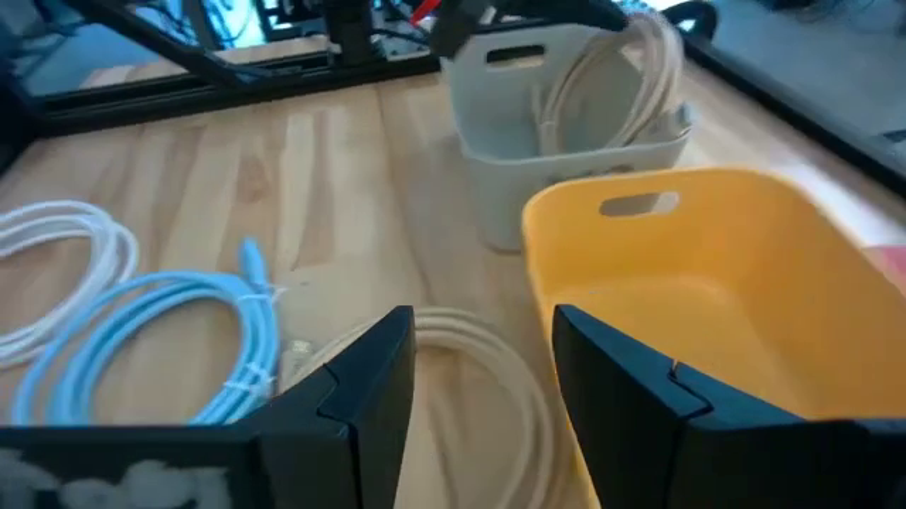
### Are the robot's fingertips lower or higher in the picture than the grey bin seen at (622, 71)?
lower

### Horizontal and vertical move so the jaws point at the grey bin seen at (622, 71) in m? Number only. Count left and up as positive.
[-0.113, 0.064]

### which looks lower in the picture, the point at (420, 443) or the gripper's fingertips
the point at (420, 443)

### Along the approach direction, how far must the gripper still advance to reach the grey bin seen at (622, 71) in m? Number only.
0.264

